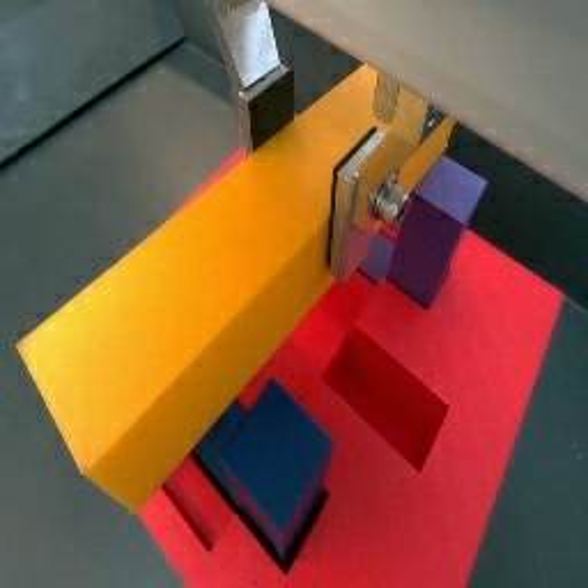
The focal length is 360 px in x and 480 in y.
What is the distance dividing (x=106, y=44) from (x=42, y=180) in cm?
14.6

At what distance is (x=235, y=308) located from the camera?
0.333 feet

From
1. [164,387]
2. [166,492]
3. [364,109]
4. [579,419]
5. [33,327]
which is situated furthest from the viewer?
[33,327]

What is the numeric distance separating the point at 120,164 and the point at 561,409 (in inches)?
16.01

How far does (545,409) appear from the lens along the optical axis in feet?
0.814

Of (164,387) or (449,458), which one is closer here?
(164,387)

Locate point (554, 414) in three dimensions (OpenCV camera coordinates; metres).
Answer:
(0.186, 0.063, 0.247)

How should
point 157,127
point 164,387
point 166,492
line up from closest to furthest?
point 164,387 → point 166,492 → point 157,127

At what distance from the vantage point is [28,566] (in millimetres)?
206

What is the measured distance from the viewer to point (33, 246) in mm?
310

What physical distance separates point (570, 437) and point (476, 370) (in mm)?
102

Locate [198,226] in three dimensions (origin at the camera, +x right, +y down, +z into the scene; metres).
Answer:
(-0.028, -0.016, 0.115)

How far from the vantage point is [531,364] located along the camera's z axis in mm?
202

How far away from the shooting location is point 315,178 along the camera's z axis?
12.7cm

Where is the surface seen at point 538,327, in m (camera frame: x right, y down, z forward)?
(0.150, 0.015, 0.212)

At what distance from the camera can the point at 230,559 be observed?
160mm

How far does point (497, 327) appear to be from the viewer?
213 millimetres

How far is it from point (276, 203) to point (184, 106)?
327mm

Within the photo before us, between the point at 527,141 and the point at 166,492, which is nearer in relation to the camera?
the point at 527,141

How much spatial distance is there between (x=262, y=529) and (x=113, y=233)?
0.830 feet

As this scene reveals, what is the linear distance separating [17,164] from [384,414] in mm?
390

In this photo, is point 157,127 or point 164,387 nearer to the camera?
point 164,387

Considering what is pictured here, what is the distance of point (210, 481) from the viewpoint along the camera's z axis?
18.7cm
